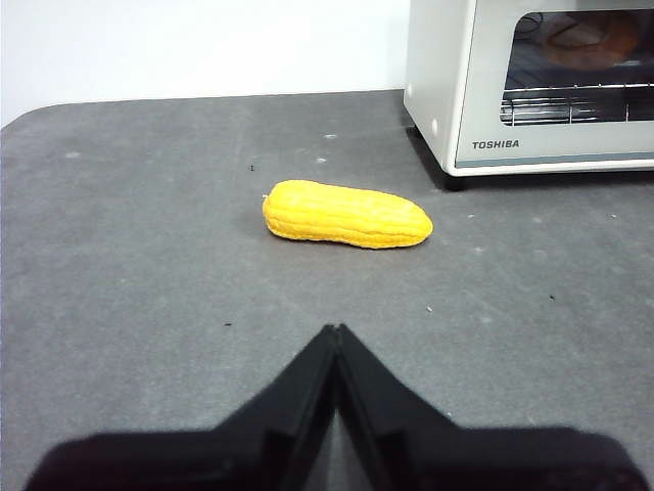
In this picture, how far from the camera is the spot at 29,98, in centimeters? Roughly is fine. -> Roughly 70 centimeters.
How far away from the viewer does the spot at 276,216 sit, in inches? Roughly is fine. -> It's roughly 14 inches from the lens.
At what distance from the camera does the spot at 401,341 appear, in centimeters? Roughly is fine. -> It's 29 centimeters away.
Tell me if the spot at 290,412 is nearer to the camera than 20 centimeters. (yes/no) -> yes
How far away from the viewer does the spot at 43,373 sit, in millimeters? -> Close to 270 millimeters.
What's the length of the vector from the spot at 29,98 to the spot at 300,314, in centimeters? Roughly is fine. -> They're about 64 centimeters apart.
